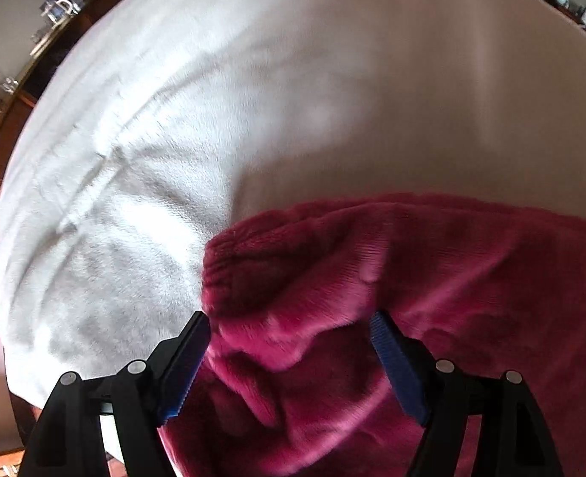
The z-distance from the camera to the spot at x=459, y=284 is 132 mm.
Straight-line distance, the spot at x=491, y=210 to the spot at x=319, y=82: 170 mm.
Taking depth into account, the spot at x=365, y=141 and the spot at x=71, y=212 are 327 mm apart.
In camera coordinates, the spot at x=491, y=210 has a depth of 144 mm.
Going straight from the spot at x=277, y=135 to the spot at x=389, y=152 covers 88 mm.
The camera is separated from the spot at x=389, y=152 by 179 mm.
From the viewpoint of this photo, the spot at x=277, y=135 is 199 mm away.
